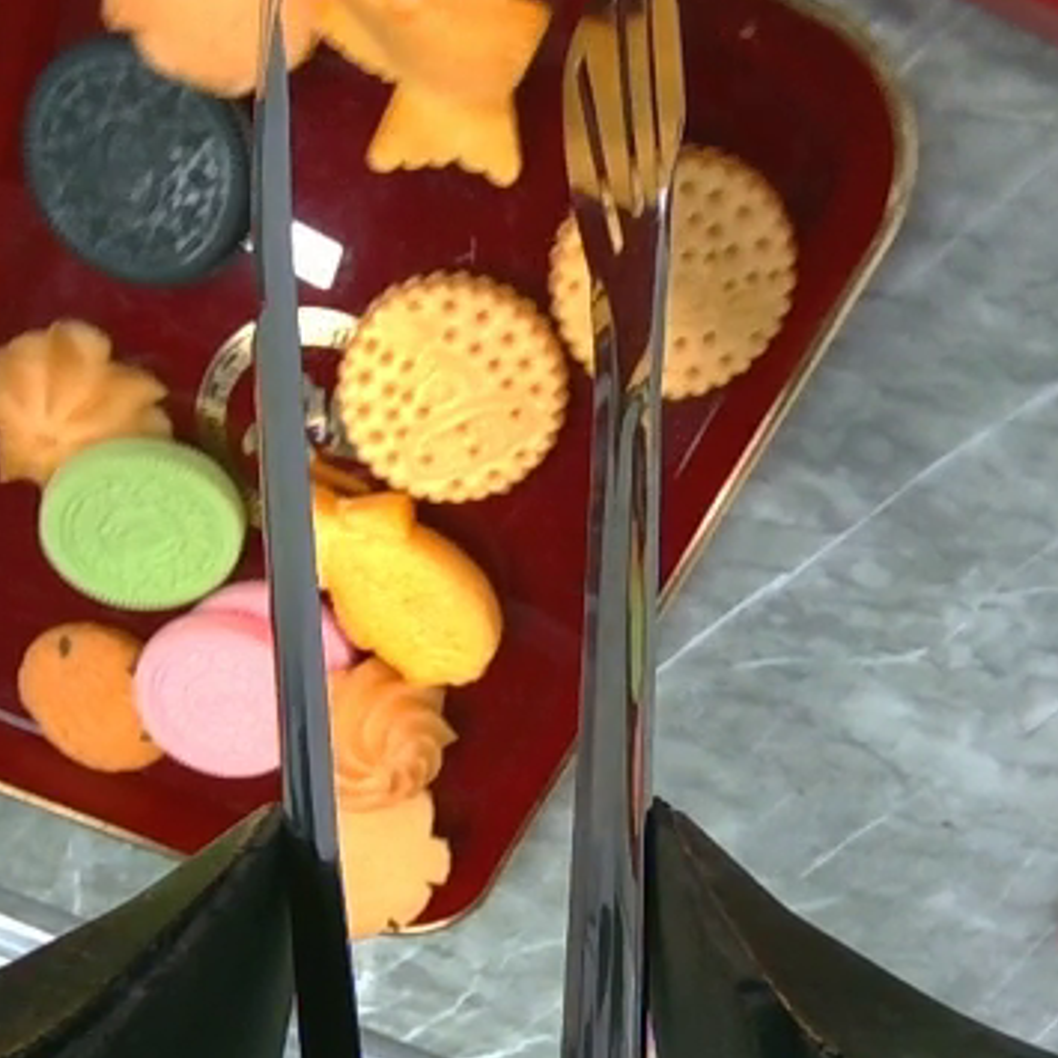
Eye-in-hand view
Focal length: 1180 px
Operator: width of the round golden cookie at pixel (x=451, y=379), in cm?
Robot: 4.7
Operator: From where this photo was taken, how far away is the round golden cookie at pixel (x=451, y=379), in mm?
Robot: 243
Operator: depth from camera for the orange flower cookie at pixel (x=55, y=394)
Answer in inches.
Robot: 9.9
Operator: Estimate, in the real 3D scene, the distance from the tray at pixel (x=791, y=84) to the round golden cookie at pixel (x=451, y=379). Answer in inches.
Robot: 3.3
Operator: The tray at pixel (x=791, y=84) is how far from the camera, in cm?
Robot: 21.7
